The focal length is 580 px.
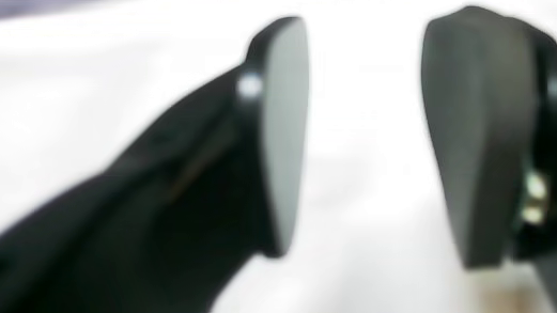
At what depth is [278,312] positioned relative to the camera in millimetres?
228

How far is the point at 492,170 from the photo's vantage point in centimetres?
8.8

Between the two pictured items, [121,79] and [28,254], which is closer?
[28,254]

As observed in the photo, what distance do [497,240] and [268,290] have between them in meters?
0.144

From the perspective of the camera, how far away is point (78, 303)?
6.8cm

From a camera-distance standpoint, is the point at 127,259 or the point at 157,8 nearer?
the point at 127,259

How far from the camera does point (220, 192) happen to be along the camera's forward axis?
93 millimetres

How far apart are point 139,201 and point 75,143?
0.459 ft

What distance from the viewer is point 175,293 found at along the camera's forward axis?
0.087m

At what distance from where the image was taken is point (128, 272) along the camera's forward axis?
0.076 metres

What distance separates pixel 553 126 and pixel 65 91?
168 millimetres

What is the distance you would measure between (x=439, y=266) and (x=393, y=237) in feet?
0.082

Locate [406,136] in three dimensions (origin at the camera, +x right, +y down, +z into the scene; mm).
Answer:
(53, -8, 235)

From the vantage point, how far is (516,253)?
0.094 meters

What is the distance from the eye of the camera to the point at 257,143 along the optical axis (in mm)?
94

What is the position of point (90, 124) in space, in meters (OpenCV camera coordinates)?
(-0.061, -0.012, 0.210)

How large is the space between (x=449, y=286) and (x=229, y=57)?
5.11 inches

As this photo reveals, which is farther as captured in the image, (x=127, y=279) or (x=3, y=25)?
(x=3, y=25)

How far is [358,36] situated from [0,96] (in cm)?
12.6

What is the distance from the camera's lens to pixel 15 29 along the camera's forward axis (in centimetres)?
20.3

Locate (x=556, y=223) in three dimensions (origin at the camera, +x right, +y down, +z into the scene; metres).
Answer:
(0.043, 0.011, 0.087)
